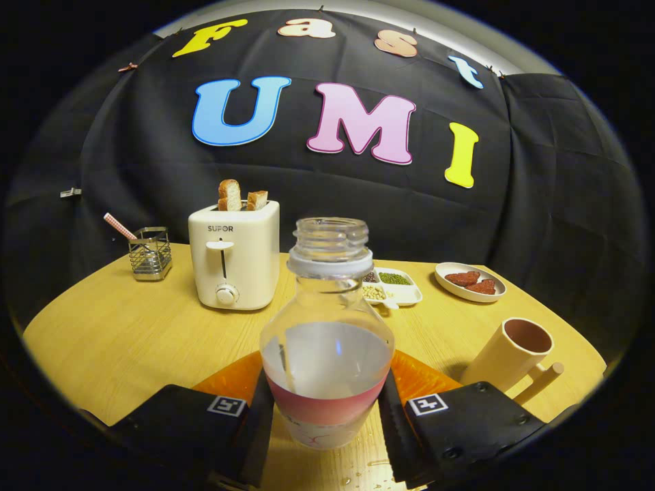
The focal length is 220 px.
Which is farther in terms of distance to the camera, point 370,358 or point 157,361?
point 157,361

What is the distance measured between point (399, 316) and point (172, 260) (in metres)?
0.511

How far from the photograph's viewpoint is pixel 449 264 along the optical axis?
21.35 inches

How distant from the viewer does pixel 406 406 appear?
0.061m

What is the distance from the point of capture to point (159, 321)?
9.18 inches

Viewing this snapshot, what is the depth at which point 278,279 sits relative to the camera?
1.393 feet

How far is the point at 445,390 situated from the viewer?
0.070m

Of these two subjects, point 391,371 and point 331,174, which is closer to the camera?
point 391,371

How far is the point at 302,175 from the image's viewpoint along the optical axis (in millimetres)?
604

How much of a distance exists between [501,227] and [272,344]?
1.136 m

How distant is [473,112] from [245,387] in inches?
44.99

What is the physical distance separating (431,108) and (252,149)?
0.651m

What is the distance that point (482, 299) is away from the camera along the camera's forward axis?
382 millimetres

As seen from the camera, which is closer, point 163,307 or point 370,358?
point 370,358

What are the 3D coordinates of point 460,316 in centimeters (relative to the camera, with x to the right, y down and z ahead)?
(24.5, 14.8, 33.8)

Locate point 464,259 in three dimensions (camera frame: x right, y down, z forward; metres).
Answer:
(0.580, 0.062, 0.822)

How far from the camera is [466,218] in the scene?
0.760 metres
